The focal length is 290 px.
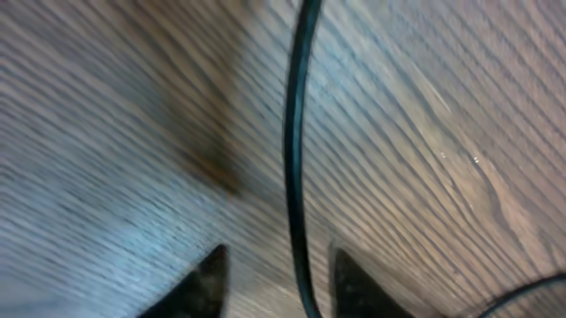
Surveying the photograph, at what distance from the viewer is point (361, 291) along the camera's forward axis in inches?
2.54

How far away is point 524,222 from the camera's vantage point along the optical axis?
15.9cm

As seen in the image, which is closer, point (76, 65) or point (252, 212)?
point (76, 65)

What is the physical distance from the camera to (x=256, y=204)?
0.394 ft

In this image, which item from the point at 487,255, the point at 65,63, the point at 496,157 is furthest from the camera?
the point at 487,255

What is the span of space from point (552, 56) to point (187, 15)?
0.16 metres

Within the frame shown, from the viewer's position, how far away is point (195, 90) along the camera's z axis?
0.10 m

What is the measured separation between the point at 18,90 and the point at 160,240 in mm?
69

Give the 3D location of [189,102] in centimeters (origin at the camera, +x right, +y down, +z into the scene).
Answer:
(-3.3, -2.0, 10.2)

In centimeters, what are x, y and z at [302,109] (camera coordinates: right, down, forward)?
(0.7, -1.9, 11.0)

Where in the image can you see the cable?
[294,132]

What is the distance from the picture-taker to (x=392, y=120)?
0.12 m

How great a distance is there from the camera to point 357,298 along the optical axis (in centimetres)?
6.4

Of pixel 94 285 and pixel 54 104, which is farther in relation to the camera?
pixel 94 285

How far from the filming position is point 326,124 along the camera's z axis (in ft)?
0.38

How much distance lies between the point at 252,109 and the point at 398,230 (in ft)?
0.31

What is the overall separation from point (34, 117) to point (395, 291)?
6.93 inches

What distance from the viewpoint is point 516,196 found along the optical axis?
151 millimetres
